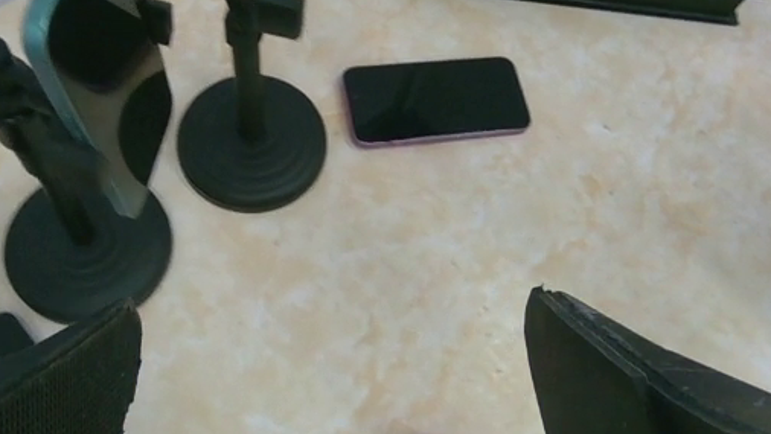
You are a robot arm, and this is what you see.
Question: To grab the teal phone, do I steer left or right?
Answer: left

Question: How far must I translate sideways so my jaws align with the black phone stand at x=252, y=131? Measure in inches.
Answer: left by 2.5

Question: Approach-axis distance from fingertips to the teal phone, please. Measure in inches.
Answer: 4.8

